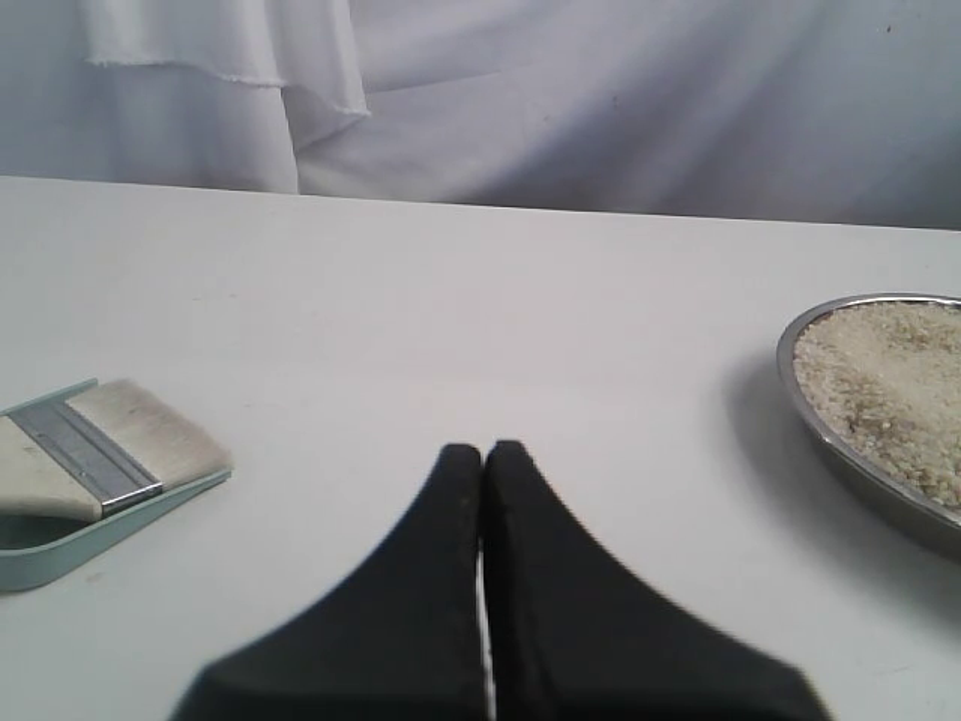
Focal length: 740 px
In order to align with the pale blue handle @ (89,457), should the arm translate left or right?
left
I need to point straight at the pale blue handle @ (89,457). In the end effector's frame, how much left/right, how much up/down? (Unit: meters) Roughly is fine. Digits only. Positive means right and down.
[-0.19, 0.11]
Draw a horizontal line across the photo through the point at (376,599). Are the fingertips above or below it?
above
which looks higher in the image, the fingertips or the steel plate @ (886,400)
the steel plate @ (886,400)
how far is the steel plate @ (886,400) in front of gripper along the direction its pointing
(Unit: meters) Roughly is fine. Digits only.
0.25
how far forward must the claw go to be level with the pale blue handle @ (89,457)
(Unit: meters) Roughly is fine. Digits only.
0.21
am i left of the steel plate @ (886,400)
yep
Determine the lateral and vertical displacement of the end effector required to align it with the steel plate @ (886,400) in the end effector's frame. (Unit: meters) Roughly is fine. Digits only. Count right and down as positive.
[0.21, 0.10]
